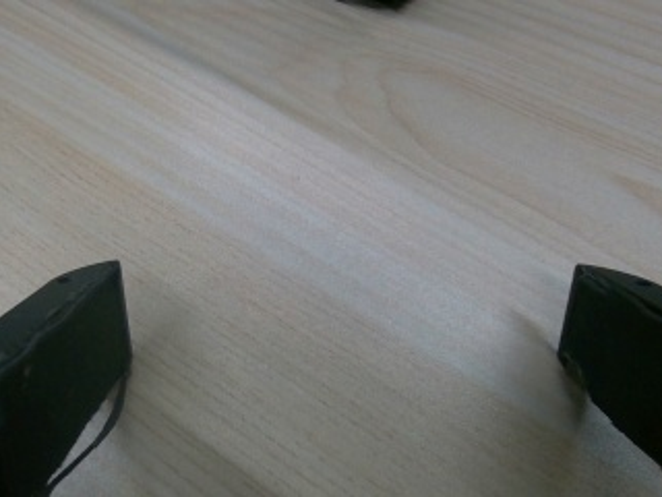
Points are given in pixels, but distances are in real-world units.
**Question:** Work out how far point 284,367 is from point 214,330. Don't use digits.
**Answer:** two centimetres

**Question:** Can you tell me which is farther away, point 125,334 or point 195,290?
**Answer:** point 195,290

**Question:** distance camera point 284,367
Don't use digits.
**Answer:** ten centimetres

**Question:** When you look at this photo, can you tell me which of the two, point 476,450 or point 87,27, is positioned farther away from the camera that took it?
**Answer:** point 87,27

